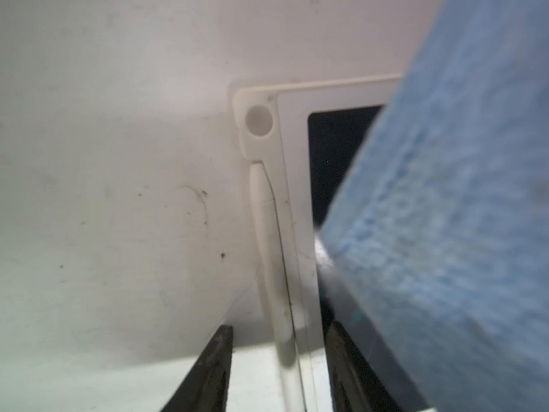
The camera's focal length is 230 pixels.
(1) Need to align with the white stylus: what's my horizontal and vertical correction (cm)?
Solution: Left: 1 cm / up: 5 cm.
